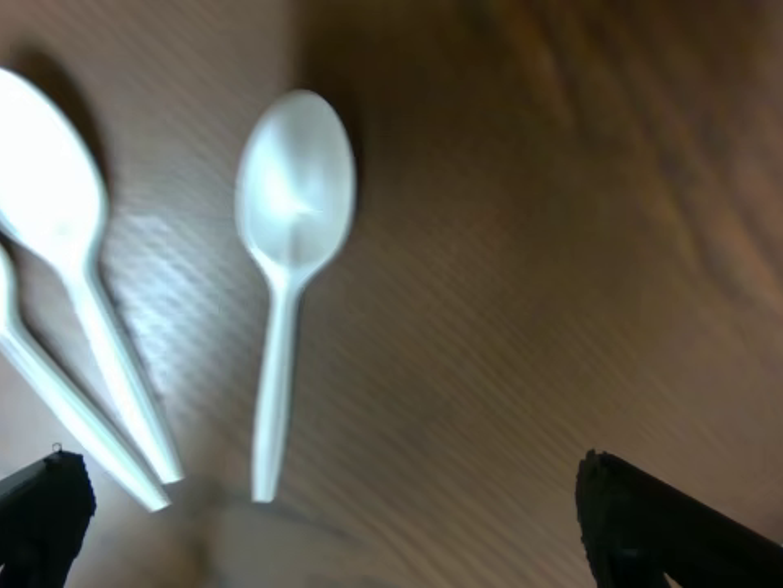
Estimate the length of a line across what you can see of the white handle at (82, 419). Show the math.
Real size ≈ 9.8 cm
Endpoints: (6, 334), (162, 507)
Apparent size = √((162 − 6)² + (507 − 334)²) = 233 px
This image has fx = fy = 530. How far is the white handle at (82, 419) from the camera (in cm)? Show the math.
Distance from the camera = focal length × real size / apparent size = 530 × 9.8 / 233 = 22.3 cm
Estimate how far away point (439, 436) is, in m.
0.22
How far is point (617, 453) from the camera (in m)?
0.23
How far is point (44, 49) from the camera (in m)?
0.17
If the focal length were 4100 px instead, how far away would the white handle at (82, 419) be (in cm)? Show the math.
Distance from the camera = focal length × real size / apparent size = 4100 × 9.8 / 233 = 172.4 cm
